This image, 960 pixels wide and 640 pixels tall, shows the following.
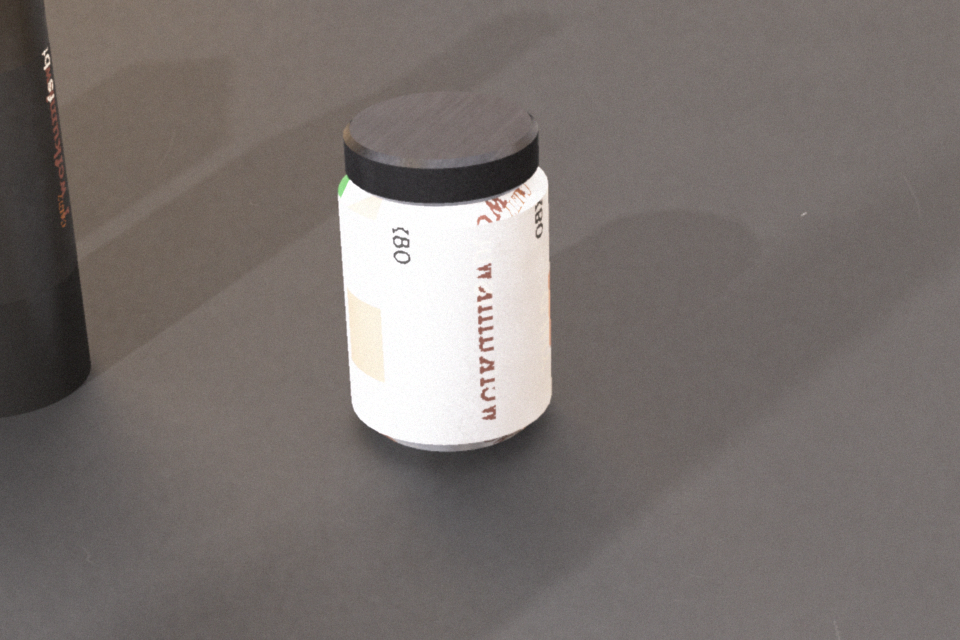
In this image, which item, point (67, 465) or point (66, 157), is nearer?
point (67, 465)

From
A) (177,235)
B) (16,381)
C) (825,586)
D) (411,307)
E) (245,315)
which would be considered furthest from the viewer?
(177,235)

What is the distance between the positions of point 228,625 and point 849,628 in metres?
0.168

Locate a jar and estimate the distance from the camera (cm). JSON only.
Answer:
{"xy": [446, 269], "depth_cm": 61.9}

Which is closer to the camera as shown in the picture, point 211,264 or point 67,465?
point 67,465

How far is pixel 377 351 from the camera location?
64.0 centimetres

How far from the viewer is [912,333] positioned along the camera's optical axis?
0.714 metres

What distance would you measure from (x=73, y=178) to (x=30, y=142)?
0.680ft

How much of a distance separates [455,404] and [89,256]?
210mm

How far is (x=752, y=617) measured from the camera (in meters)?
0.570

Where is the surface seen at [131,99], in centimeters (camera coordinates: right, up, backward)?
(-15.5, 9.8, -93.5)

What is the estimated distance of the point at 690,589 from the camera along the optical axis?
1.913 ft

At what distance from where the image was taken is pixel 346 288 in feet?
2.123

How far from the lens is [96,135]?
89.8 centimetres

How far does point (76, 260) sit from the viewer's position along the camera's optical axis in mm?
690

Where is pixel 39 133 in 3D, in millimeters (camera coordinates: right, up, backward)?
(-137, 58, -654)

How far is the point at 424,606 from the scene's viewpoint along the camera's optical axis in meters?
0.580

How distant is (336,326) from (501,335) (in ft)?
0.371
